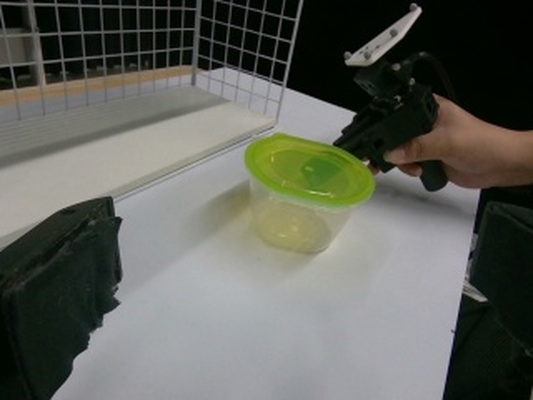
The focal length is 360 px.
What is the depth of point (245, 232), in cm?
30.3
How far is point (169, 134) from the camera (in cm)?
39.9
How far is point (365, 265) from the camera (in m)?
0.296
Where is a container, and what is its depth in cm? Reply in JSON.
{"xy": [298, 214], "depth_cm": 27.1}
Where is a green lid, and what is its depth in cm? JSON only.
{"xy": [303, 169], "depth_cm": 30.8}
